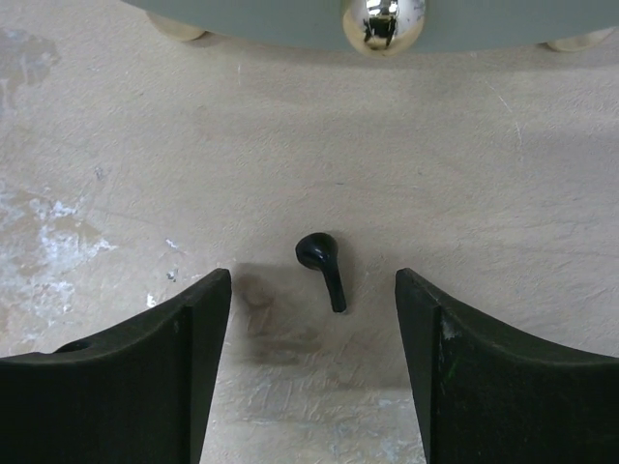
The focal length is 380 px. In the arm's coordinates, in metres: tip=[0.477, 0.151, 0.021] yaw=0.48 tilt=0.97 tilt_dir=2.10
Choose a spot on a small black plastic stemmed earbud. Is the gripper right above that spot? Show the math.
Small black plastic stemmed earbud: at (316, 248)
Where the gripper would land: (314, 276)
Offset right in the picture ~ 0.001 m
Offset up in the picture ~ 0.011 m
Picture right, in the arm's axes = (cos(yaw), sin(yaw)) = (cos(0.48), sin(0.48)) = (0.887, 0.462)
Picture up, in the arm's axes = (-sin(yaw), cos(yaw)) = (-0.462, 0.887)
Move = offset right * picture right + offset up * picture up = 0.001 * (0.887, 0.462) + 0.011 * (-0.462, 0.887) = (-0.004, 0.010) m
Goal = tip + move = (0.477, 0.151) + (-0.004, 0.010) = (0.473, 0.161) m
Length of the move = sqrt((-0.004)**2 + 0.010**2) = 0.011 m
Lined up (within 0.02 m)? 0.011 < 0.02, so yes
